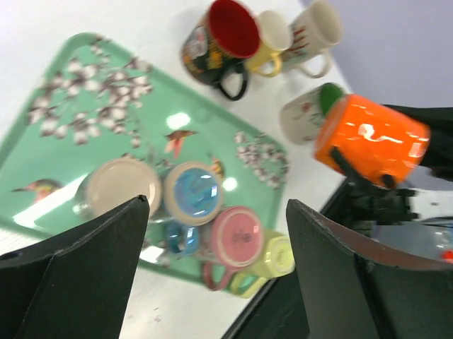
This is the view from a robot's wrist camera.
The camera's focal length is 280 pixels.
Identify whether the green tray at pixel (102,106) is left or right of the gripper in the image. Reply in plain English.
It's left for the green tray.

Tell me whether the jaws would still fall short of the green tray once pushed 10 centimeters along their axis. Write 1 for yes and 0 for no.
1

